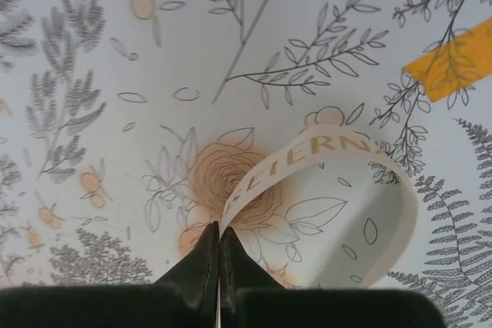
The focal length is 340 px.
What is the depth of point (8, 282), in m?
0.250
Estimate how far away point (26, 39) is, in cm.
14.0
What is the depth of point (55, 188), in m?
0.181
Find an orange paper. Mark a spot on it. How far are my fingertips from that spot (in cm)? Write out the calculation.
Where the fingertips would meet: at (220, 233), depth ≈ 14.9 cm
Orange paper: at (465, 61), depth ≈ 9.7 cm
Forward = object depth - fingertip depth = 9.7 - 14.9 = -5.2 cm
Right of the fingertips ≈ 7.2 cm
Down from the fingertips ≈ -5.7 cm
Straight-line distance = √(forward² + right² + down²) = √((-5.2)² + 7.2² + (-5.7)²) = 10.6 cm
